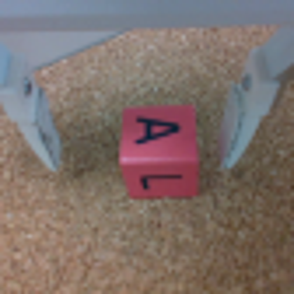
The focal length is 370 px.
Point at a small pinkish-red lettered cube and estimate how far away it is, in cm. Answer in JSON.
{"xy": [162, 152], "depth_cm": 16.7}
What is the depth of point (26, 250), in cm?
18.1
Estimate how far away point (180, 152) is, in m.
0.167
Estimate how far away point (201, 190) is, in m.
0.194
